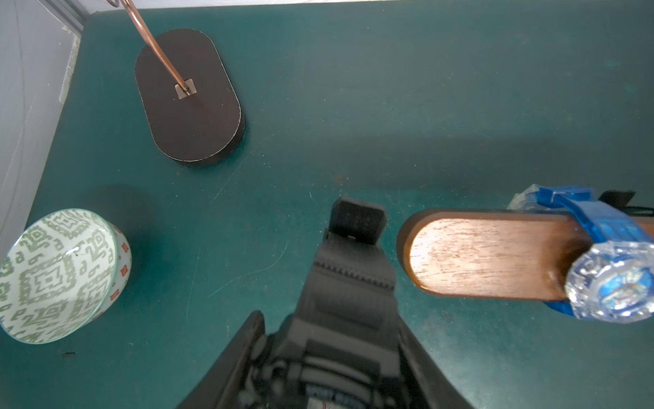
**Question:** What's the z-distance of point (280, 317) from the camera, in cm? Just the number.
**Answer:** 25.6

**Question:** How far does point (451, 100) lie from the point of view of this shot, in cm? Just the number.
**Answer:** 31.9

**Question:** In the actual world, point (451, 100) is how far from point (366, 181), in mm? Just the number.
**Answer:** 165

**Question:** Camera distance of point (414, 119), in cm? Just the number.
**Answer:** 31.3

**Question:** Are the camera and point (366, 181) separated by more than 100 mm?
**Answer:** Yes

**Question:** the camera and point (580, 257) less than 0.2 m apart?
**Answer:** Yes

